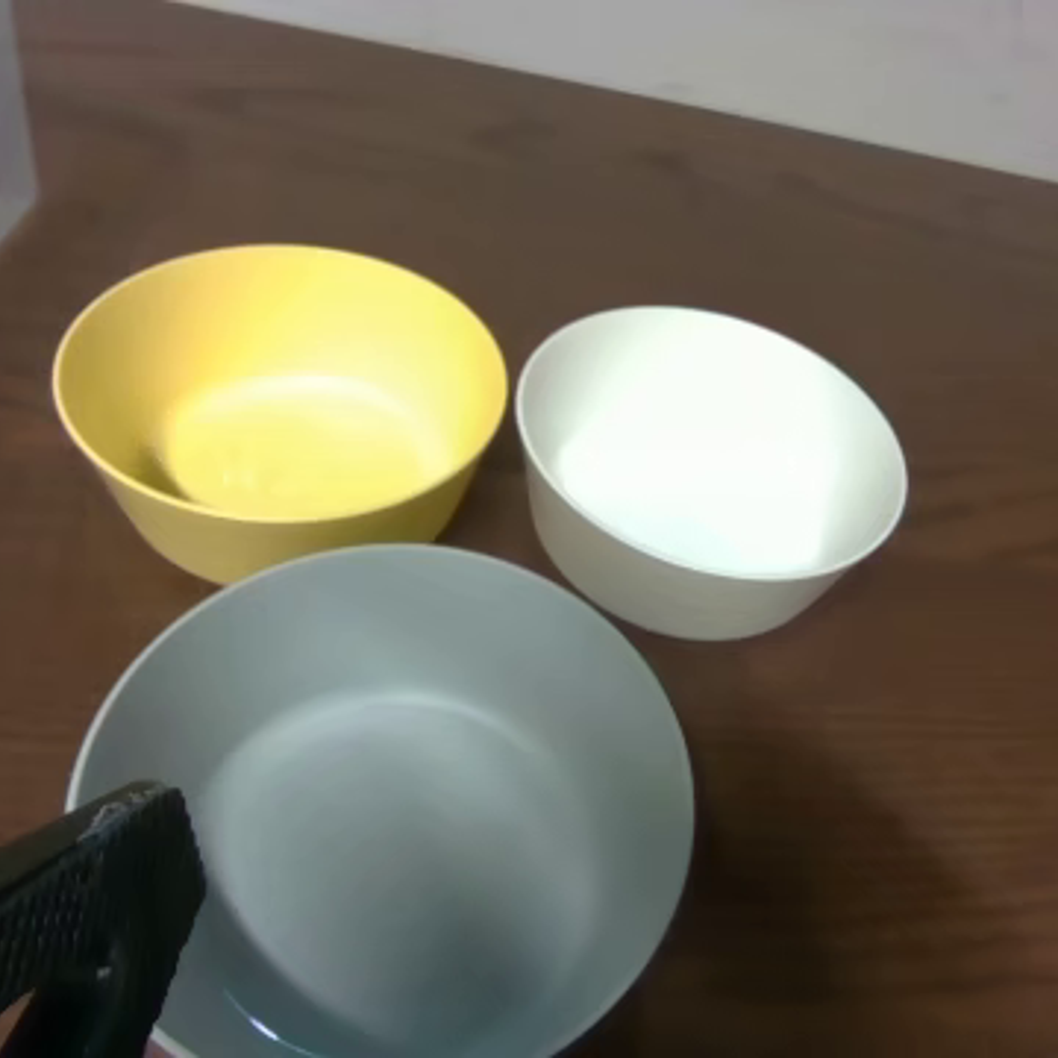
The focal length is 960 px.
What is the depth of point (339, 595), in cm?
22.5
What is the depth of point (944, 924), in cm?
23.9
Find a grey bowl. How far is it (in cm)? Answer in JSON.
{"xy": [395, 709], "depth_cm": 24.8}
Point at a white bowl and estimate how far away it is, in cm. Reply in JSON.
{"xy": [709, 445], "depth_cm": 33.9}
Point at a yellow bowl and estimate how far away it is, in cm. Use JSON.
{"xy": [277, 371], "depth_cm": 31.5}
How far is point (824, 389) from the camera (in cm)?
31.7
